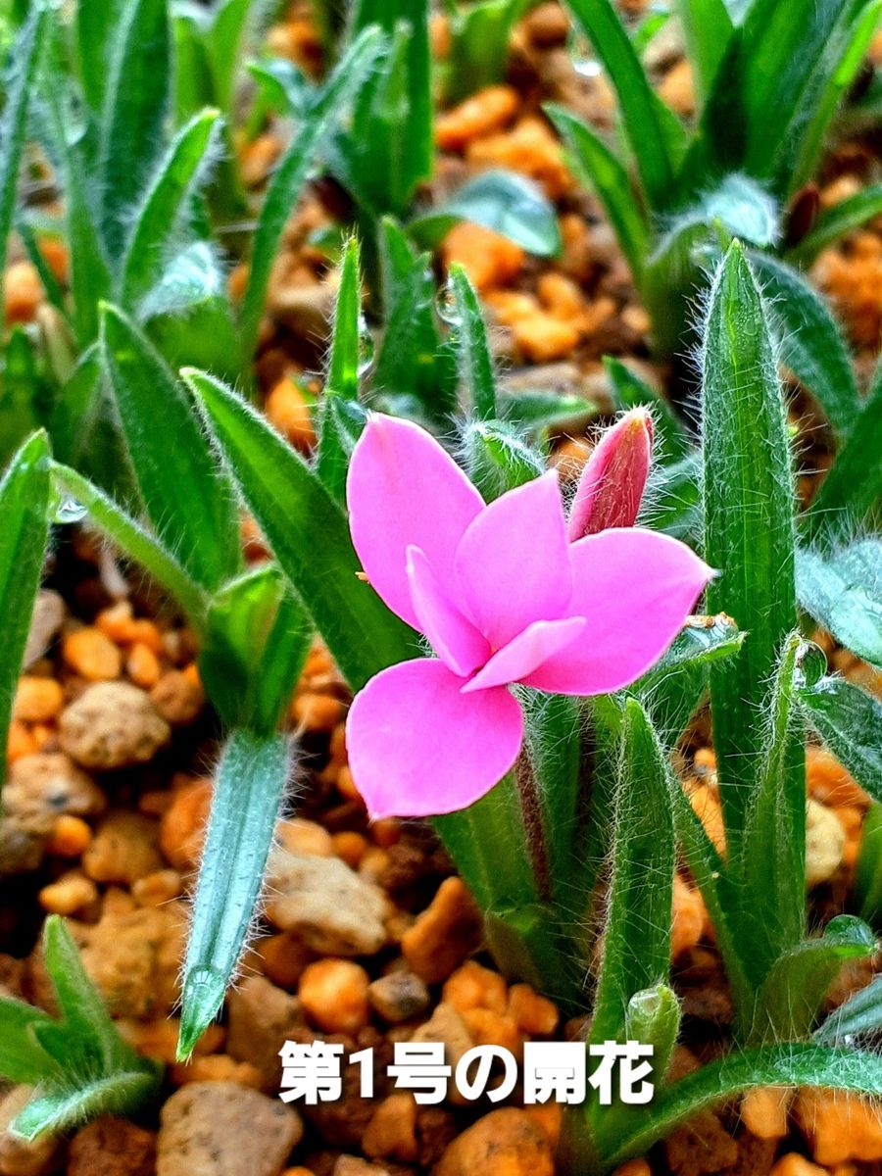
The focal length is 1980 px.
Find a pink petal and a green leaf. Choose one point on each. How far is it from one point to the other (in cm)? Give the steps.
Pink petal: at (405, 507), depth ≈ 12.1 cm
Green leaf: at (745, 525), depth ≈ 14.4 cm
Offset across the image ≈ 2.4 cm
Depth offset = 14.4 - 12.1 = 2.3 cm
Straight-line distance = √(offset across the image² + depth offset²) = √(2.4² + 2.3²) = 3.3 cm
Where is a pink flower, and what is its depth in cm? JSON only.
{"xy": [488, 616], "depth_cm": 12.0}
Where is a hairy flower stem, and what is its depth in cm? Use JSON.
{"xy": [533, 824], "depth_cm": 14.3}
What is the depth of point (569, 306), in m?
0.206
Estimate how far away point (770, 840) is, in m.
0.141
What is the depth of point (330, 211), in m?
0.212
